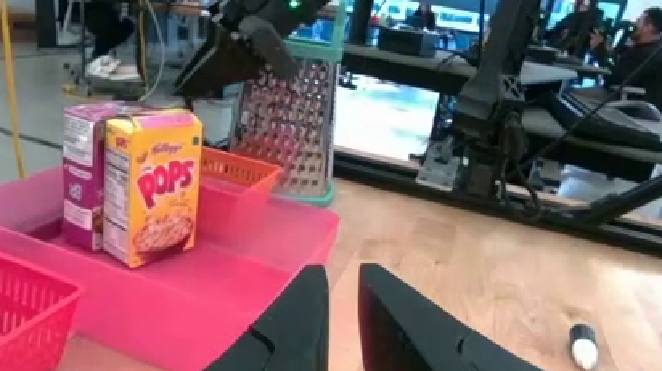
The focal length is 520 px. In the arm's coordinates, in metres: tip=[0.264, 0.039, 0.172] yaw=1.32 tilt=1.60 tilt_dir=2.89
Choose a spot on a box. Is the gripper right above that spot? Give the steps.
Box: at (155, 143)
Where the gripper would land: below the image
Offset right in the image: about -0.112 m
Offset up in the image: about 0.313 m
Image right, in the arm's axes = (cos(yaw), sin(yaw)) = (cos(1.32), sin(1.32)) = (0.248, 0.969)
Image up, in the arm's axes = (-sin(yaw), cos(yaw)) = (-0.969, 0.248)
Move = offset right * image right + offset up * image up = -0.112 * (0.248, 0.969) + 0.313 * (-0.969, 0.248) = (-0.331, -0.031) m
Target = tip + move = (0.264, 0.039) + (-0.331, -0.031) = (-0.067, 0.008) m
Length of the move = sqrt((-0.331)^2 + (-0.031)^2) = 0.332 m
Lined up (within 0.02 m)? 0.332 >= 0.02, so no
